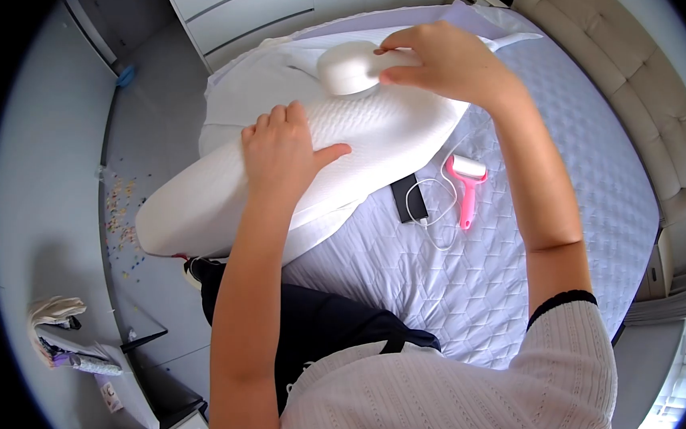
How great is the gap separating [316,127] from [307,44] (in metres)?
0.619

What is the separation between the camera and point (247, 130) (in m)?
0.277

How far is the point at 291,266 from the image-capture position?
0.565m

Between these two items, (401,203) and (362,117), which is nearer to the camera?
(362,117)

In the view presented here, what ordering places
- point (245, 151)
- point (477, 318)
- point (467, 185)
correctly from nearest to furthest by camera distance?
1. point (245, 151)
2. point (477, 318)
3. point (467, 185)

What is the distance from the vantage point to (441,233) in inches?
21.79

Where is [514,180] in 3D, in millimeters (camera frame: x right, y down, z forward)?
(176, -37, 209)

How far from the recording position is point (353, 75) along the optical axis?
0.777 feet

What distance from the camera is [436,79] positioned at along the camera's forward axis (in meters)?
0.173

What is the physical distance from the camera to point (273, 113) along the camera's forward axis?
10.98 inches

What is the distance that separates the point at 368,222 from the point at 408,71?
16.19 inches

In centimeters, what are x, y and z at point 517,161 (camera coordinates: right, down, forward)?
(16.0, -5.1, 18.3)

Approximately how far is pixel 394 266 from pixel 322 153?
34.7cm

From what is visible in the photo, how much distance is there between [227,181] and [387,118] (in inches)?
8.25

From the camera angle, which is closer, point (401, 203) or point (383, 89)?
point (383, 89)

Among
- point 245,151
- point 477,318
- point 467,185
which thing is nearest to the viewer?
point 245,151

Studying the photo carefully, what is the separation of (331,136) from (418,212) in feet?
1.161

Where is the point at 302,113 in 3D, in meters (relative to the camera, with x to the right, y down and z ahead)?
(-0.049, -0.118, 0.272)

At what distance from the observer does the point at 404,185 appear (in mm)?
593

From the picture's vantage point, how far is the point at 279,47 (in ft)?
2.192

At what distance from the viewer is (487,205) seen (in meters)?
0.583

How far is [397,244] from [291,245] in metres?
0.245
